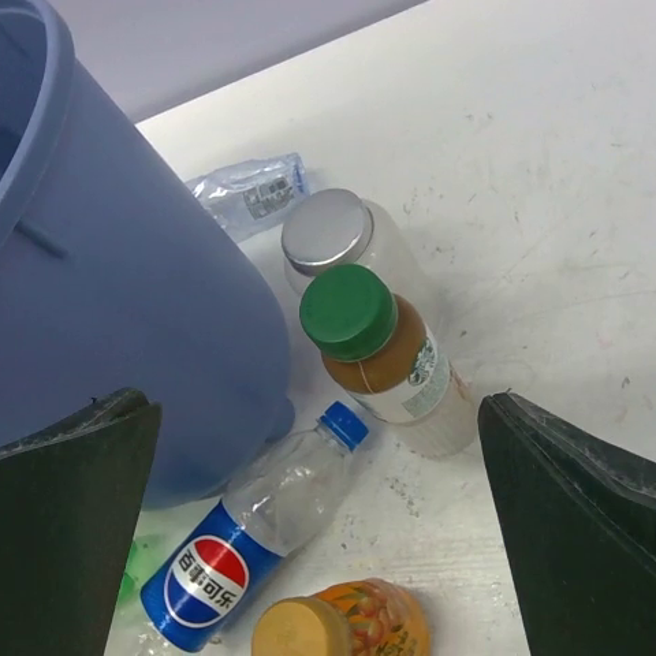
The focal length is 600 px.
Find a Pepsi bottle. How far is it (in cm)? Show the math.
Location: (274, 511)
Edges: (210, 512), (270, 572)
Size in pixels = sqrt((270 - 210)^2 + (572 - 512)^2) = 85 px
Actual size ≈ 5.1 cm
Distance = focal length * actual size / size in pixels = 600 * 5.1 / 85 = 36.0 cm
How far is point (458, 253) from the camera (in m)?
0.440
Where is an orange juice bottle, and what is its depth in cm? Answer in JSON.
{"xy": [362, 618], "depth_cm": 27.7}
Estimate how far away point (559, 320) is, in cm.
38.7
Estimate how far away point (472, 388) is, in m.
0.388
